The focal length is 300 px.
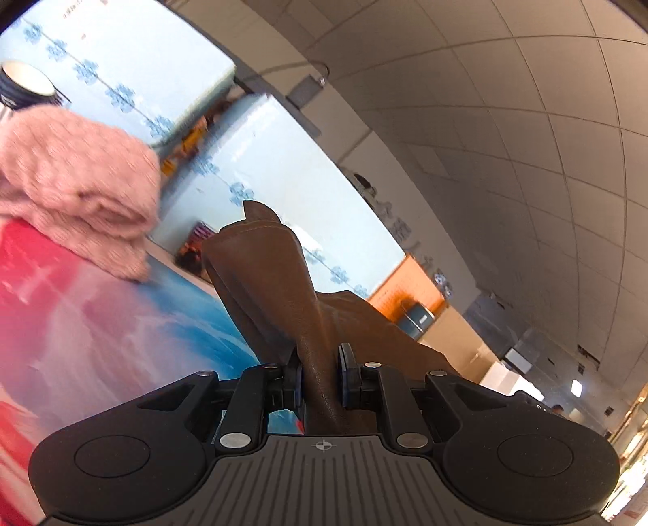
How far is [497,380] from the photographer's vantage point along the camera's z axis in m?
0.71

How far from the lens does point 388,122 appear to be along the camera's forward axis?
3.58 m

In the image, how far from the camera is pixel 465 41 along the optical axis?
1493 mm

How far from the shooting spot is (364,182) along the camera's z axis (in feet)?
13.85

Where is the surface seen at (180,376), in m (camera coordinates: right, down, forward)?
(-0.127, 0.085, 0.233)

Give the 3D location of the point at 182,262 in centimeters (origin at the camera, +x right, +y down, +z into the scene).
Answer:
(-21.2, -2.5, 41.3)

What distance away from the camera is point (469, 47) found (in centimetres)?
152.2

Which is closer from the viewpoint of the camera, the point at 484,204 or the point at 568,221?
the point at 568,221

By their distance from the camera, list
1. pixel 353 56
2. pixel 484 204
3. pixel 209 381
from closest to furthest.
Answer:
pixel 209 381
pixel 353 56
pixel 484 204

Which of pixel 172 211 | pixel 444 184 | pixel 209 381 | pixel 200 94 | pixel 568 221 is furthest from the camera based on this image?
pixel 444 184

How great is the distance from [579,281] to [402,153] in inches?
118.83

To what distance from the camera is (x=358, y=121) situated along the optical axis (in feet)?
13.22

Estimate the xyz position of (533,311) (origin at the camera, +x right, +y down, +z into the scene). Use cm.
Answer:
(374.7, 59.2, 450.0)

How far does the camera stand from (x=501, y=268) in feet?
14.71

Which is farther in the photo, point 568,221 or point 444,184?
point 444,184

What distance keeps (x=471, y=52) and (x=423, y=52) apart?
20.02 inches

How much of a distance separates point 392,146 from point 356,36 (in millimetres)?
2003

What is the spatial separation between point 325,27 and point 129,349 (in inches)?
141.08

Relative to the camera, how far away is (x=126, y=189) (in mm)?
237

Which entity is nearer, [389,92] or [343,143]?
[389,92]

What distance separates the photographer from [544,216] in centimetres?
246.3

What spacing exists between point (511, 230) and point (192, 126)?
391.3 cm
